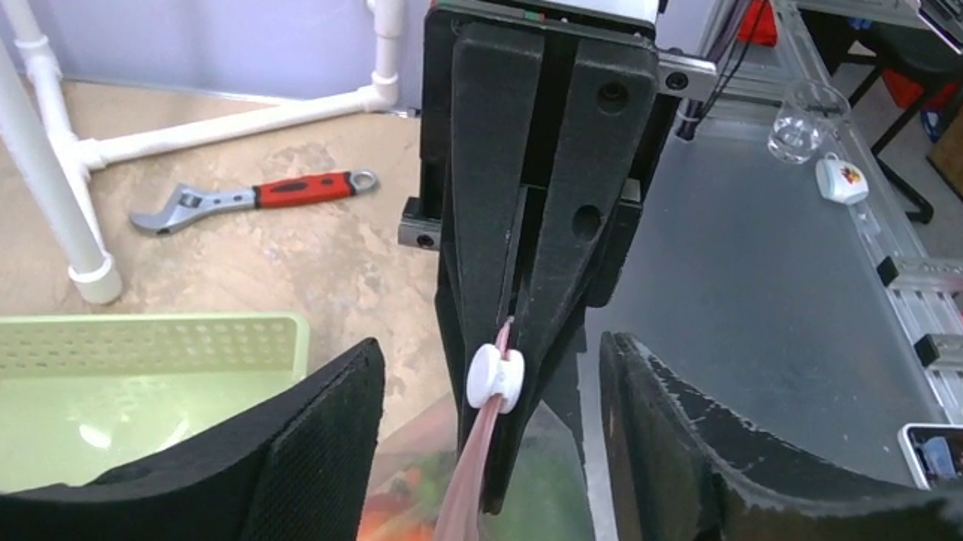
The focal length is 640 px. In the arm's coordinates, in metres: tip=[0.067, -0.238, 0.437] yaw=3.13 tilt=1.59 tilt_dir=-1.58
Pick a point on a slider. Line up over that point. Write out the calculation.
Slider: pixel (495, 378)
Going straight down, the gripper lands at: (493, 377)
Gap right in the picture: about 0.001 m
Gap up in the picture: about 0.000 m
Picture right, in the arm's axes = (cos(yaw), sin(yaw)) = (cos(3.13), sin(3.13)) = (-1.000, 0.012)
Picture up, in the arm's axes = (-sin(yaw), cos(yaw)) = (-0.012, -1.000)
Move = gap right * picture right + gap up * picture up = 0.001 * (-1.000, 0.012) + 0.000 * (-0.012, -1.000) = (-0.001, 0.000) m
Goal = tip + move = (0.067, -0.238) + (-0.001, 0.000) = (0.066, -0.238) m
Length of the move = sqrt((-0.001)^2 + 0.000^2) = 0.001 m
Lined up to begin with (within 0.02 m)? 0.001 < 0.02, so yes
